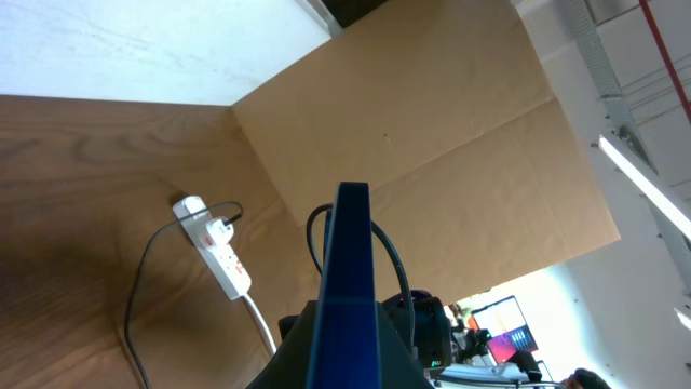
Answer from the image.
[request] Compute the depth of the surface at [45, 29] in camera coordinates. No need to be exact.
[reply] Its depth is about 15 in.
[request] Depth reading at the surface at [618, 152]? No need to be exact.
[reply] Close to 115 in.
[request] depth from camera for the surface at [647, 205]
No need to be exact.
[reply] Close to 123 in.
[request] i need the depth for the surface at [276, 189]
No need to be exact.
[reply] Roughly 41 in.
[request] The surface at [618, 152] is how far from the surface at [647, 205]? No need to be exact.
[reply] I'd say 26 in.
[request] Camera distance of the surface at [127, 84]? No need to be exact.
[reply] Roughly 23 in.
[request] What distance separates the surface at [472, 45] from the camera? No need to be exact.
[reply] Depth: 33 in.
[request] Depth reading at the surface at [609, 99]? No need to be exact.
[reply] Roughly 115 in.
